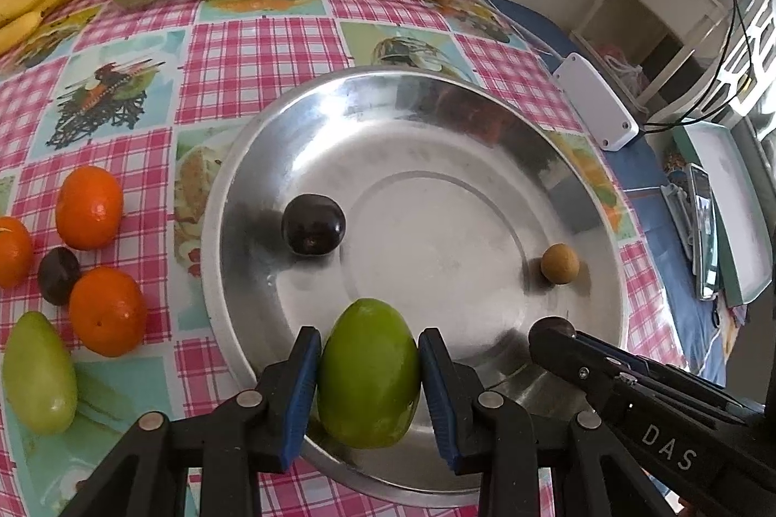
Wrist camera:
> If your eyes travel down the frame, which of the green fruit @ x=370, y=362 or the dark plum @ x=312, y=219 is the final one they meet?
the green fruit
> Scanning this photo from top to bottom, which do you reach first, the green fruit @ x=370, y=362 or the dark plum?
the dark plum
